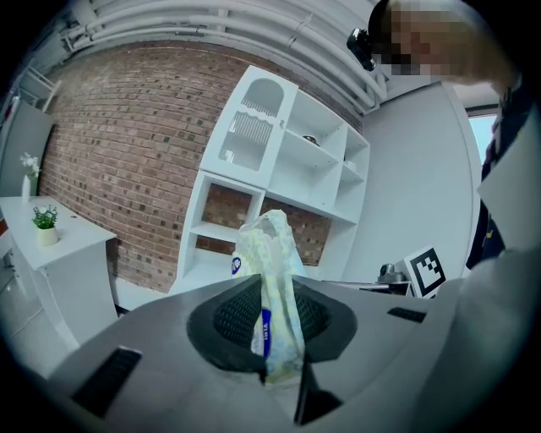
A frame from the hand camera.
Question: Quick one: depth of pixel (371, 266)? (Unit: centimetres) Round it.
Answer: 89 cm, roughly.

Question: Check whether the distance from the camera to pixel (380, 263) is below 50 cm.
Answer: no

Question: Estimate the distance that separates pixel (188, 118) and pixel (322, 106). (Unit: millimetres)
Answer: That's roughly 892 mm.

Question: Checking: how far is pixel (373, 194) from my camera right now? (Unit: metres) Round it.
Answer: Roughly 1.03 m from the viewpoint.

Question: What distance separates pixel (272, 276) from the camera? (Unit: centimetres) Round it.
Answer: Looks like 11 cm.

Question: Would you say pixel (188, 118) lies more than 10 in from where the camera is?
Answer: yes

